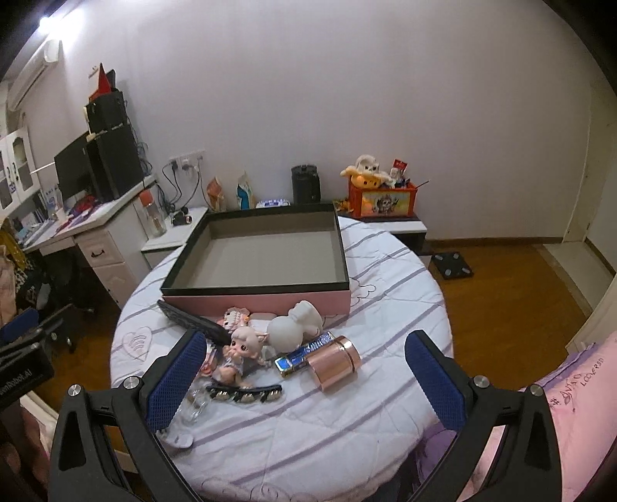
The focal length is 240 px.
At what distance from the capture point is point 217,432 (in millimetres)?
203

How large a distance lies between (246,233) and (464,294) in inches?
52.56

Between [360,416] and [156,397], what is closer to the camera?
[156,397]

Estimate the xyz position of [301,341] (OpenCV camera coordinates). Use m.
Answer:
(-0.003, 0.091, 0.273)

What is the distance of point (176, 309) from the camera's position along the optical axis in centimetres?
29.9

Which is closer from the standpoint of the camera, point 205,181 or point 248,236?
point 248,236

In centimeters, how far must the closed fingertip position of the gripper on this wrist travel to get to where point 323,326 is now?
19.2

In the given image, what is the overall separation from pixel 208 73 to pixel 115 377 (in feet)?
4.289

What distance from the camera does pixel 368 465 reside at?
16.8cm

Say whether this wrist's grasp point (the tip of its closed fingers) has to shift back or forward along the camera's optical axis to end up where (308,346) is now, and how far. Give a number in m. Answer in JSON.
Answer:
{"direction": "forward", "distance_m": 0.148}

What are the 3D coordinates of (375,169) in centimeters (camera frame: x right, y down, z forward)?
(32.9, -43.5, 99.6)

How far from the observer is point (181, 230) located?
113.4 cm

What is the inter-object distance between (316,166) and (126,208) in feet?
3.304

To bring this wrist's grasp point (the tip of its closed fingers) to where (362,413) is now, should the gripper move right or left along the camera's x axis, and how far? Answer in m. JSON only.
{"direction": "right", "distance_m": 0.061}

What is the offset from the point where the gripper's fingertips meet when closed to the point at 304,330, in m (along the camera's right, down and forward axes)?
(-0.001, 0.042, 0.148)

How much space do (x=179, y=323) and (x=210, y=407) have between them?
0.143 meters

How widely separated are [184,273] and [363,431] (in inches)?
14.46

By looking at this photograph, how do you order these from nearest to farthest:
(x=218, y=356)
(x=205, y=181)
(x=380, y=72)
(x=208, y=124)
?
(x=218, y=356) < (x=380, y=72) < (x=208, y=124) < (x=205, y=181)

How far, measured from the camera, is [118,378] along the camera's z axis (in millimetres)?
247

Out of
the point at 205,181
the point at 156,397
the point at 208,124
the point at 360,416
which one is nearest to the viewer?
the point at 156,397

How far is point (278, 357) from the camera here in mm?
282

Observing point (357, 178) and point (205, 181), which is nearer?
point (357, 178)

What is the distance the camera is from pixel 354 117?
1039 millimetres

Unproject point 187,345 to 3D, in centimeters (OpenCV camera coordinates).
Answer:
(-5.1, 3.5, 9.0)

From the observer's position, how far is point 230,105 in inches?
38.57

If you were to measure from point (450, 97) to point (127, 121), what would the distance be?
1812 millimetres

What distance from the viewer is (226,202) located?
4.334 ft
